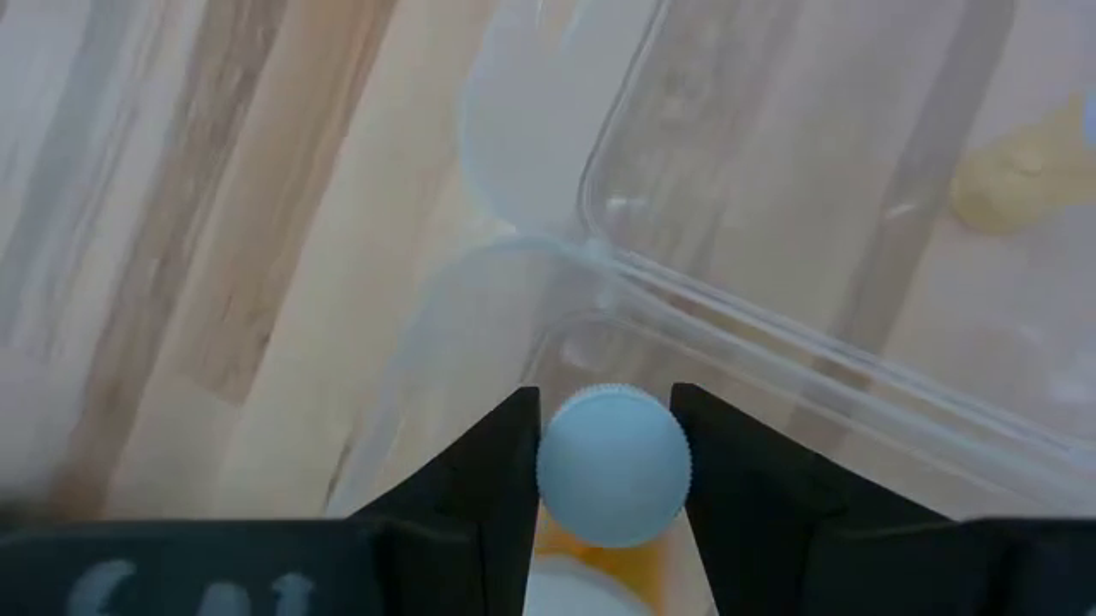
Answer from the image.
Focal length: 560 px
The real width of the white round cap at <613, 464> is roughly 26 mm.
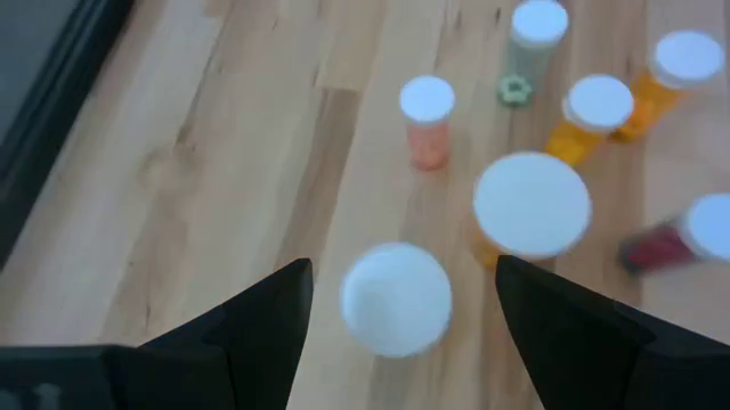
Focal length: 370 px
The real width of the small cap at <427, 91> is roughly 26 mm.
